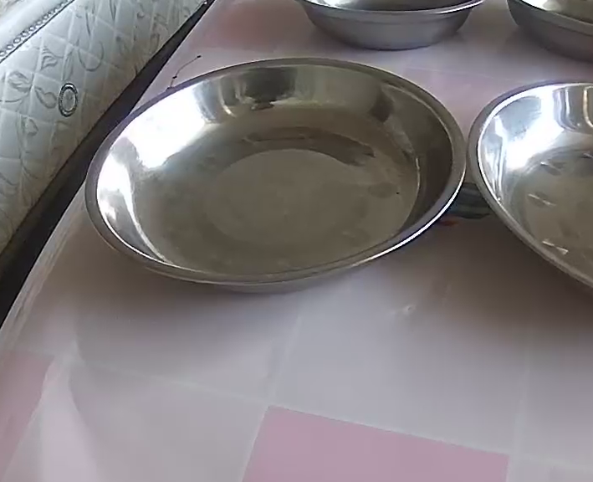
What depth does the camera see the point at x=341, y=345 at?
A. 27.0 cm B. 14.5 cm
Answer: A
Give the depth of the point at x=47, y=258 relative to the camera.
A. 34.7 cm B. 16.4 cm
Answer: A
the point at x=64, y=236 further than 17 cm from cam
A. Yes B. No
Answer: A
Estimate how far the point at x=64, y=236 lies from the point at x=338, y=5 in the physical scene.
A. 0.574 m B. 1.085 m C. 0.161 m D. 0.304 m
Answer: D
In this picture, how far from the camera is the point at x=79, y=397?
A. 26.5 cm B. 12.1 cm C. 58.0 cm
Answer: A
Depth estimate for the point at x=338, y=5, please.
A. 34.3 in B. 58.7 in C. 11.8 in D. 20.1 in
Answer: D
